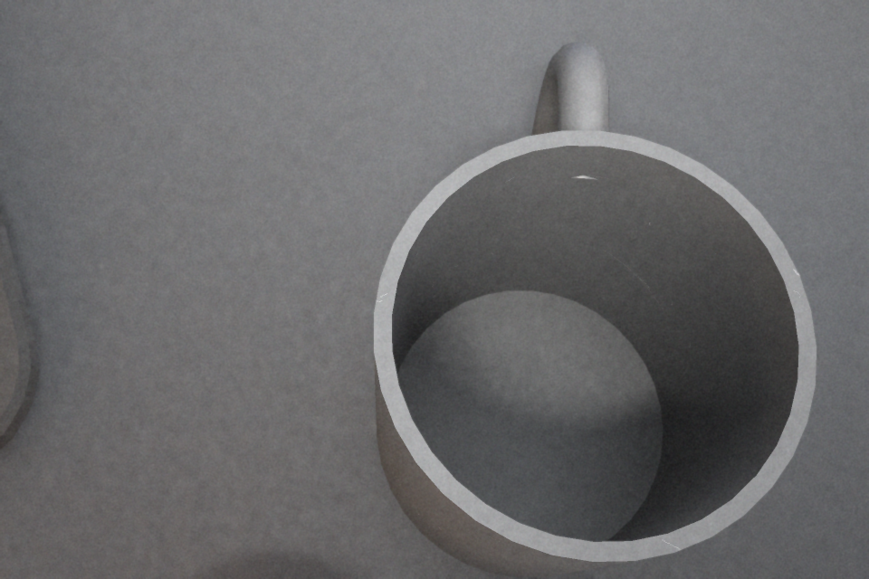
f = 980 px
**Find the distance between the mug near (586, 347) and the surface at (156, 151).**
12.5 centimeters

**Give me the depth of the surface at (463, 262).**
21.6 centimeters

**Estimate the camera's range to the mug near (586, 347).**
24.8 centimeters

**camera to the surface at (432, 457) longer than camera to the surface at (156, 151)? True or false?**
false

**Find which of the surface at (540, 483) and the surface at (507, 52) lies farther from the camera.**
the surface at (507, 52)

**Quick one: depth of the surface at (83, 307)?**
24.9 centimeters

